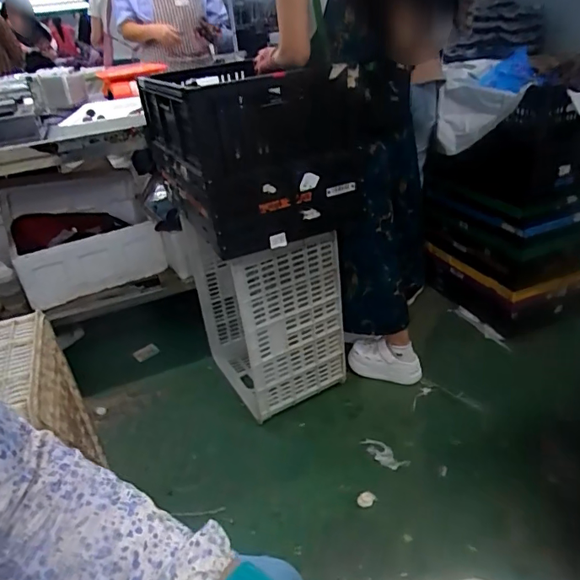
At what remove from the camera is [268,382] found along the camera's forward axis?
1.539 metres

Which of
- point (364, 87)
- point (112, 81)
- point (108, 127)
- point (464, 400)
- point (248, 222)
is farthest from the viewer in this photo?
point (112, 81)

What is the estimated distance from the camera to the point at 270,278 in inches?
55.16

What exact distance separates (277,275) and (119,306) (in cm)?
112.4

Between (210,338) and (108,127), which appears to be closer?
(108,127)

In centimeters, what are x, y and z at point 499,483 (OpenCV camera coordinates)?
(56.7, 52.4, 130.9)

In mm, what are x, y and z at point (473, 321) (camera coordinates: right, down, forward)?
(786, 136, 2074)

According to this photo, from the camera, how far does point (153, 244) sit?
2118 millimetres

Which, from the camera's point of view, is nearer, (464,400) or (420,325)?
(464,400)

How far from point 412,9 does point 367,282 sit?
937 millimetres

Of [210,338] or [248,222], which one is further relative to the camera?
[210,338]

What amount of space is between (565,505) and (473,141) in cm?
120.6

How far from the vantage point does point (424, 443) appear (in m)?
1.443

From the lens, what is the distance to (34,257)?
201.9 centimetres

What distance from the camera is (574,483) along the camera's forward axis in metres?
1.248

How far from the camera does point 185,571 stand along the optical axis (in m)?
0.341

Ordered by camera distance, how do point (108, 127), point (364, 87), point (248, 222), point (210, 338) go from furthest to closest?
point (210, 338) > point (108, 127) > point (364, 87) > point (248, 222)

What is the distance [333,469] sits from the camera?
1.419 meters

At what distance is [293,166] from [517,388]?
4.467 ft

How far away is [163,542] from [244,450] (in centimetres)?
122.9

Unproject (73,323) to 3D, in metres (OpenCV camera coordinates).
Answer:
(-0.976, 0.150, 2.182)

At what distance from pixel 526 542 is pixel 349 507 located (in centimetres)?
43.3

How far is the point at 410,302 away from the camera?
2142mm
